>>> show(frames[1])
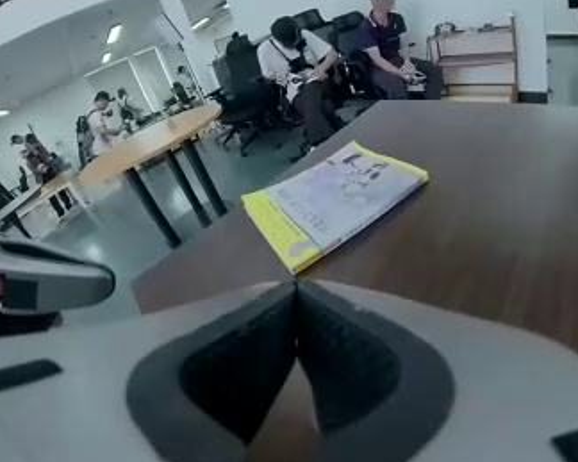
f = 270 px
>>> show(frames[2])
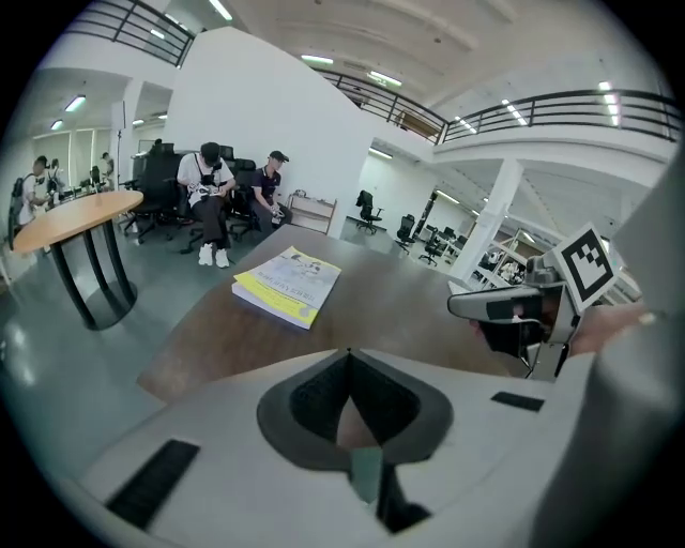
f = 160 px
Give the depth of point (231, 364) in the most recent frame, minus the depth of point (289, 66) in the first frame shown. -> -157 cm
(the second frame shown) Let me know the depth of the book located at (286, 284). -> 38 cm
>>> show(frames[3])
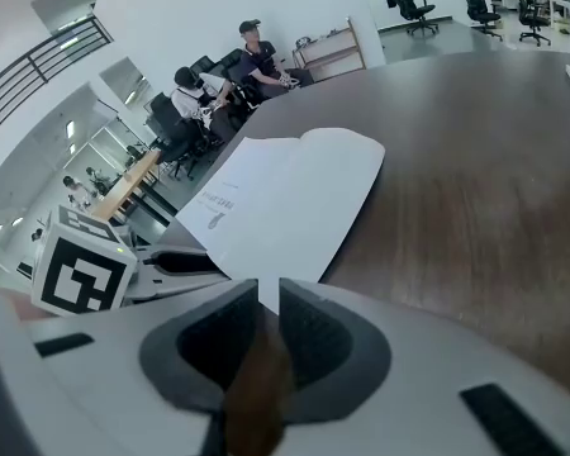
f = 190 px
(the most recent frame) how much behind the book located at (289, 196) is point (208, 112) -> 125 cm
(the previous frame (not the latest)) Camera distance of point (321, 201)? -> 237 cm
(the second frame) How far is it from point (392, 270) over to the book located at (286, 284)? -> 48 cm
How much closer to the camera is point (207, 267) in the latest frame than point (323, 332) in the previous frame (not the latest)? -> 7 cm
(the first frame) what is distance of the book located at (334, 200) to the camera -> 43 cm
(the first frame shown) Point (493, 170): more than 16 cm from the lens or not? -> yes
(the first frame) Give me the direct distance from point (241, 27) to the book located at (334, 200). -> 421 cm
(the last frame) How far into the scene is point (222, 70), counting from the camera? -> 171 cm
